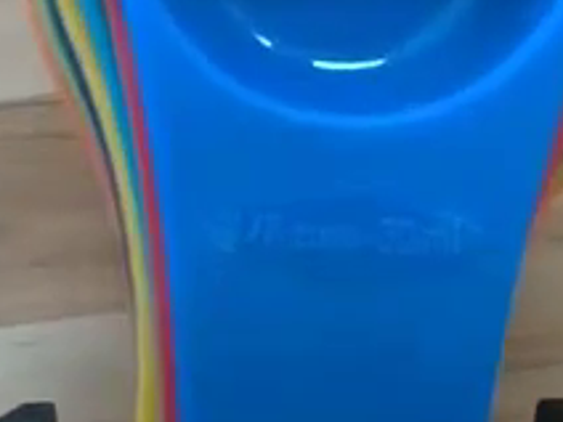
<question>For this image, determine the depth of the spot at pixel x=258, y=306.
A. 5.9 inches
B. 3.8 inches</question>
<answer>B.</answer>
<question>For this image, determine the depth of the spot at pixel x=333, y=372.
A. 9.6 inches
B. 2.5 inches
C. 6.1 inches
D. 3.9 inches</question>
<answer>D.</answer>
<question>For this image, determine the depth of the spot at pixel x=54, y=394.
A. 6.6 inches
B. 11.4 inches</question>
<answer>A.</answer>
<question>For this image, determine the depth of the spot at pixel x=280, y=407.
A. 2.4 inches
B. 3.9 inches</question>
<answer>B.</answer>
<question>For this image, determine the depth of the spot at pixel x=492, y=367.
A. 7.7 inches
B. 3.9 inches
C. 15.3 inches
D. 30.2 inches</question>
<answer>B.</answer>
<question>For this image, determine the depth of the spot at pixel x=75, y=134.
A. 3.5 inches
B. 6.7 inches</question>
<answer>B.</answer>
